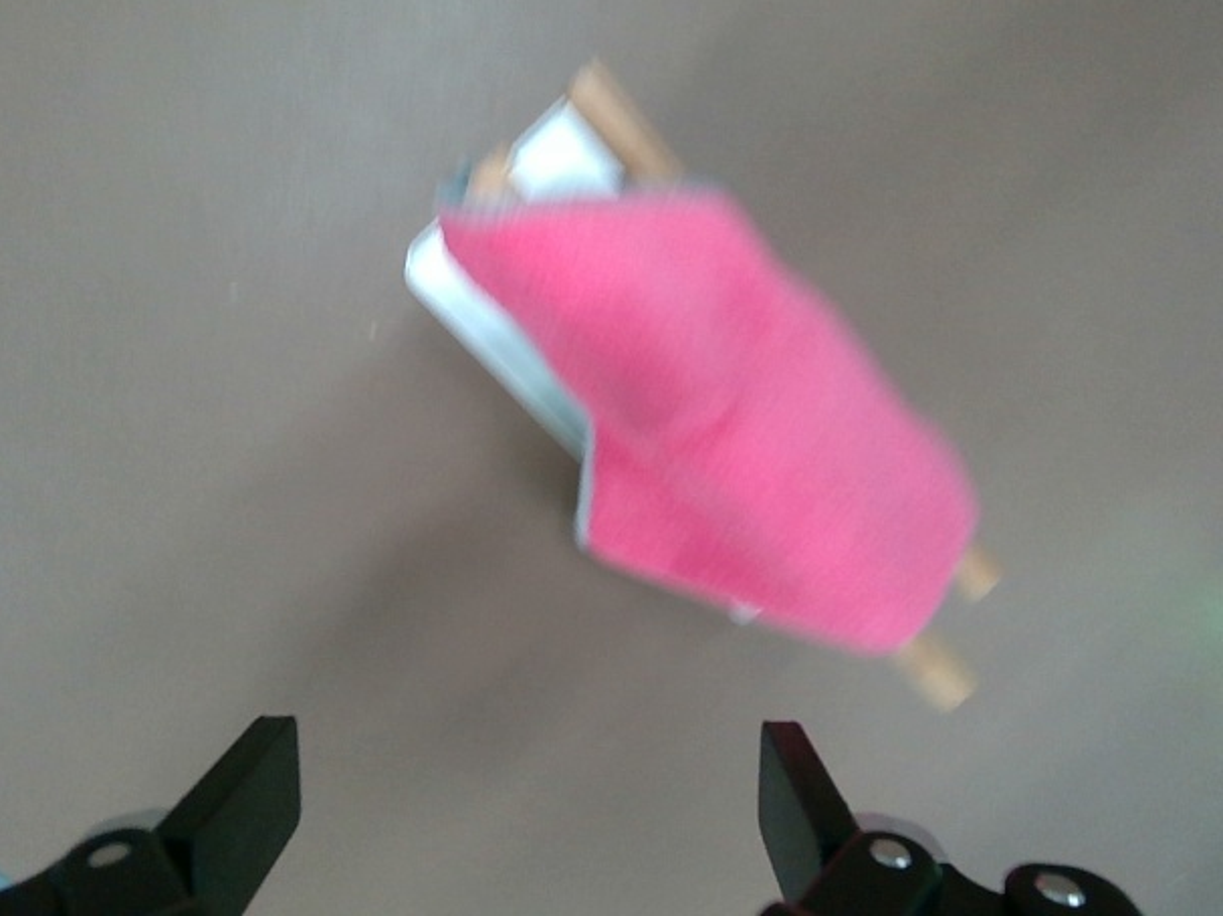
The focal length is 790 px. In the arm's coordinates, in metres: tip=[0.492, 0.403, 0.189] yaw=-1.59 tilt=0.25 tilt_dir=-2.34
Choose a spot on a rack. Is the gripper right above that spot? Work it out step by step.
Rack: at (624, 124)
Spot straight below the gripper: (481, 474)
Offset right in the picture ≈ 0.043 m
Offset up in the picture ≈ 0.134 m
Picture right, in the arm's axes = (cos(yaw), sin(yaw)) = (cos(-1.59), sin(-1.59)) = (-0.019, -1.000)
Picture up, in the arm's axes = (-sin(yaw), cos(yaw)) = (1.000, -0.019)
Move = offset right × picture right + offset up × picture up = 0.043 × (-0.019, -1.000) + 0.134 × (1.000, -0.019) = (0.133, -0.046) m
New position = tip + move = (0.492, 0.403) + (0.133, -0.046) = (0.625, 0.357) m
Length of the move = √(0.133² + (-0.046)²) = 0.141 m
Lined up (within 0.02 m)? 0.141 ≥ 0.02, so no
